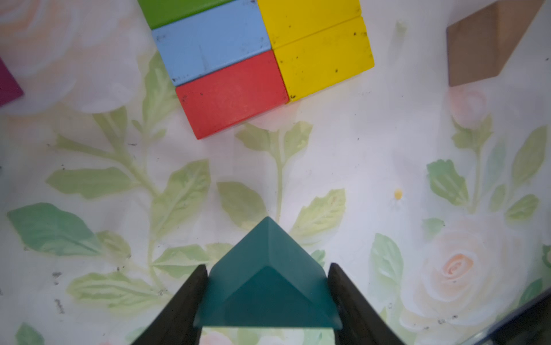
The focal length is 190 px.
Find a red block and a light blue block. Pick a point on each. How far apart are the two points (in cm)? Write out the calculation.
Red block: pixel (244, 90), depth: about 11.5 cm
Light blue block: pixel (201, 43), depth: about 10.9 cm
Offset in the image plane: about 3.2 cm
Depth offset = 11.5 - 10.9 = 0.6 cm
Straight-line distance = sqrt(offset in the image plane^2 + depth offset^2) = sqrt(3.2^2 + 0.6^2) = 3.3 cm
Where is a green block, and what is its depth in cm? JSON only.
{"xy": [267, 286], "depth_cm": 6.8}
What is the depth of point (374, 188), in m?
0.153
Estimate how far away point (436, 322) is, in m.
0.183
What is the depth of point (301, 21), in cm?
11.4
